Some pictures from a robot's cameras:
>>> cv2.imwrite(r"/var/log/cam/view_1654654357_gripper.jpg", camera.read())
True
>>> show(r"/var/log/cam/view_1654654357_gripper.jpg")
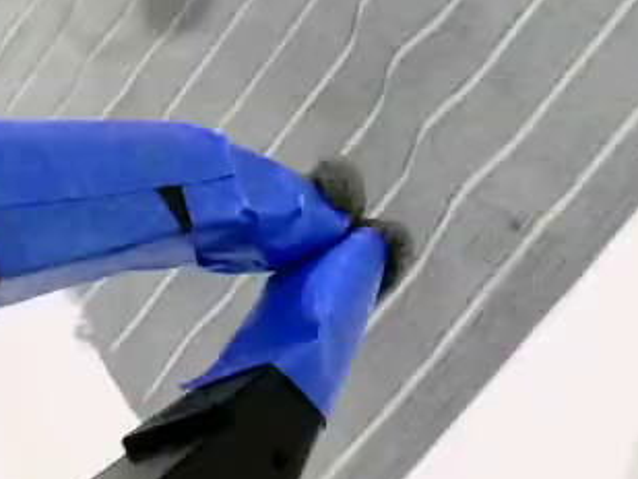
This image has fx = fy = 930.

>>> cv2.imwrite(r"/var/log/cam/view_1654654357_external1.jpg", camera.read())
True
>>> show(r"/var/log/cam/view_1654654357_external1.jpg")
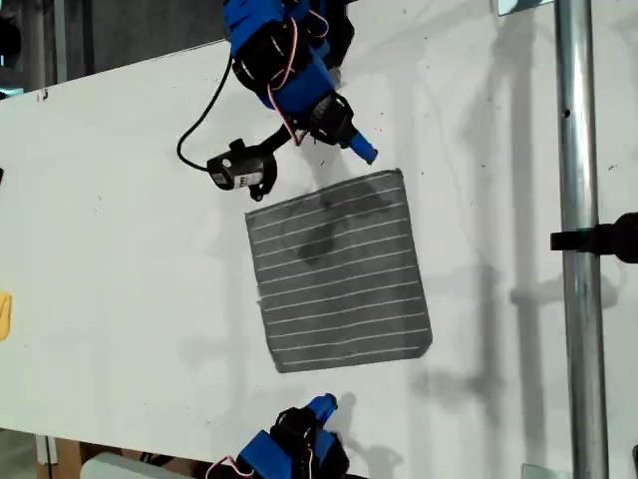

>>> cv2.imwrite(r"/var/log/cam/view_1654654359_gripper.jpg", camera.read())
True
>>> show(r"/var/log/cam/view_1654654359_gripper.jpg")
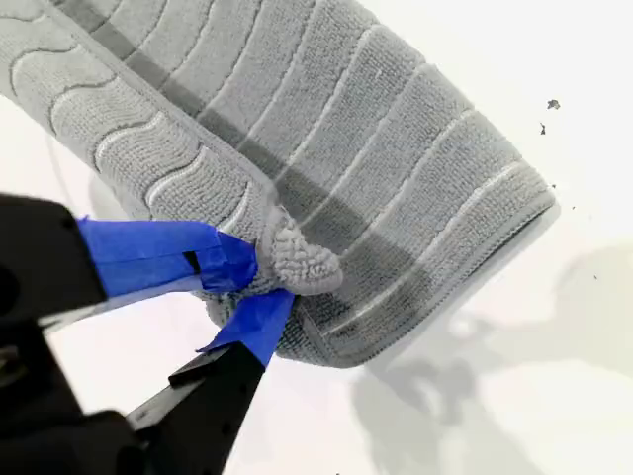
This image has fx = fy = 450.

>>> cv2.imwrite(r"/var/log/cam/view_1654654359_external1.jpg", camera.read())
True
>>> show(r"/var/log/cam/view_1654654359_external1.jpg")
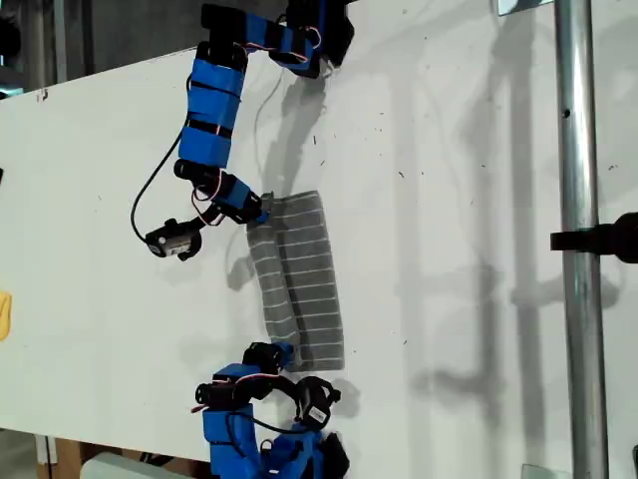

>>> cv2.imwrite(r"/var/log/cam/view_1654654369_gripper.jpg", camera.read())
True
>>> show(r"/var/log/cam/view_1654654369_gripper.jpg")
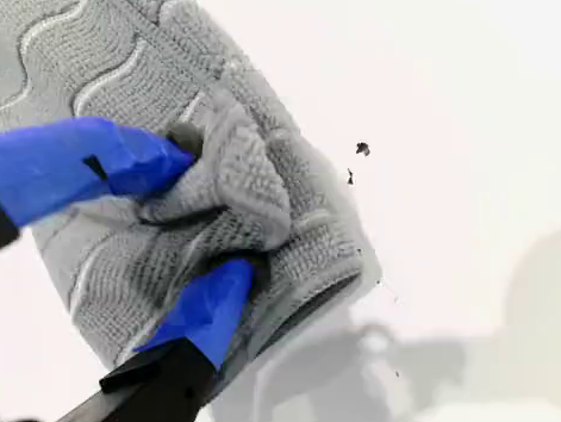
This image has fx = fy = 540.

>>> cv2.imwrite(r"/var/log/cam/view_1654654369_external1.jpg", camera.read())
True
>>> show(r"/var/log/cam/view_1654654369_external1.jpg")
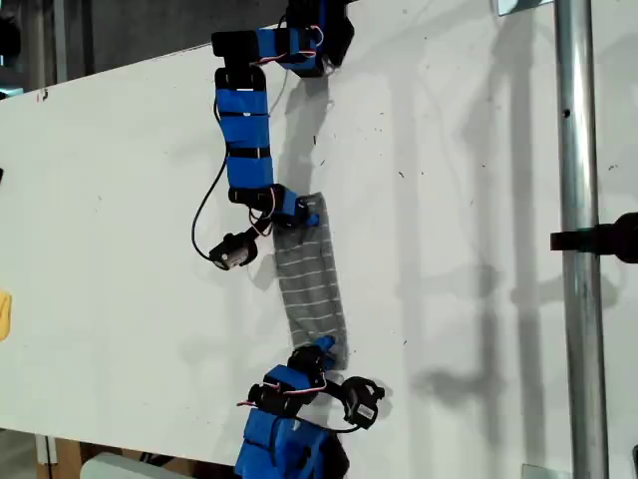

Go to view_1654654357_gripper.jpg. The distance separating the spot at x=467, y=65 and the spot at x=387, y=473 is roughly 132 millimeters.
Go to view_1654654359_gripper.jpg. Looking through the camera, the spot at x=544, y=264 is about 177 millimeters away.
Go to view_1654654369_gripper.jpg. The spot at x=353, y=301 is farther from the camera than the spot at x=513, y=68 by 33 millimeters.
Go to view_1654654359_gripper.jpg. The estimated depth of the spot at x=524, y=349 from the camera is 187 millimeters.
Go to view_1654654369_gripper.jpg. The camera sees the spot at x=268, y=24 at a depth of 160 millimeters.
